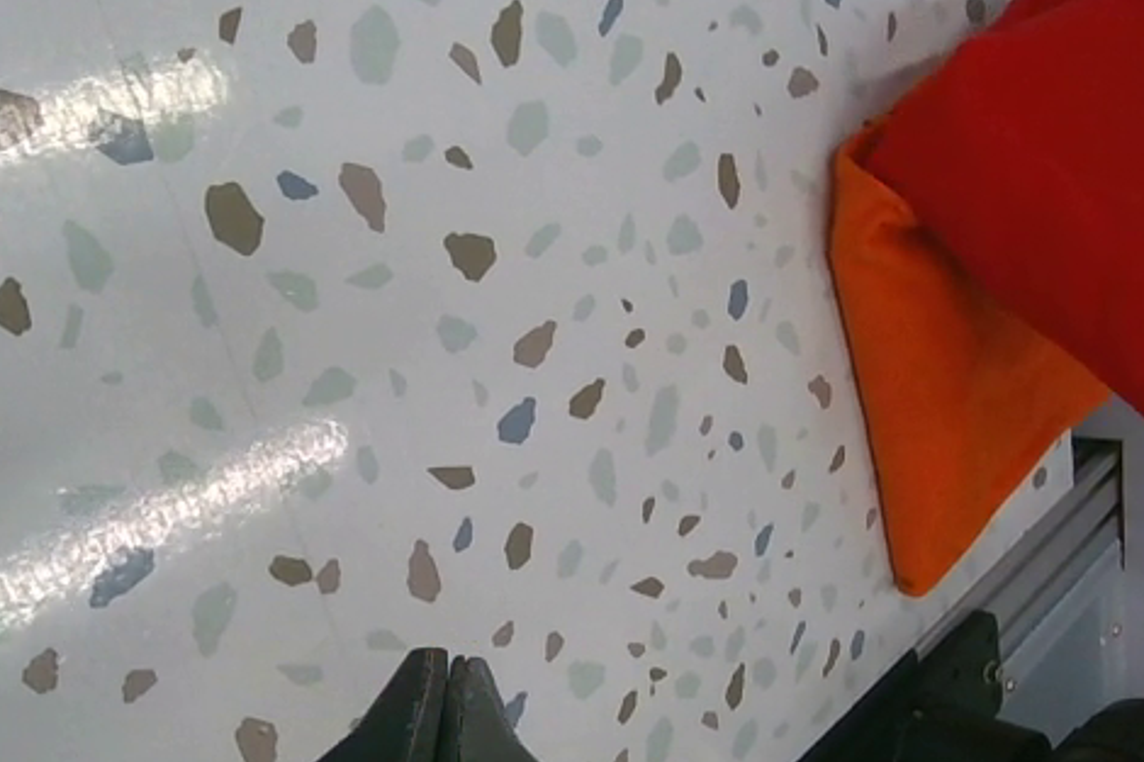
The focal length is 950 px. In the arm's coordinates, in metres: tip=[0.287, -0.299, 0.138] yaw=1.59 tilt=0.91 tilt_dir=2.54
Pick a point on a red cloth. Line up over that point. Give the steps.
Red cloth: pixel (1077, 152)
Where the gripper would land: (171, 545)
Error right in the picture ≈ 0.324 m
Error up in the picture ≈ 0.132 m
Picture right, in the arm's axes = (cos(yaw), sin(yaw)) = (cos(1.59), sin(1.59)) = (-0.019, 1.000)
Picture up, in the arm's axes = (-sin(yaw), cos(yaw)) = (-1.000, -0.019)
Move = error right × picture right + error up × picture up = 0.324 × (-0.019, 1.000) + 0.132 × (-1.000, -0.019) = (-0.138, 0.321) m
New position = tip + move = (0.287, -0.299) + (-0.138, 0.321) = (0.149, 0.022) m
Distance to move = √((-0.138)² + 0.321²) = 0.349 m
Lined up before moving (within 0.02 m)? 0.349 ≥ 0.02, so no
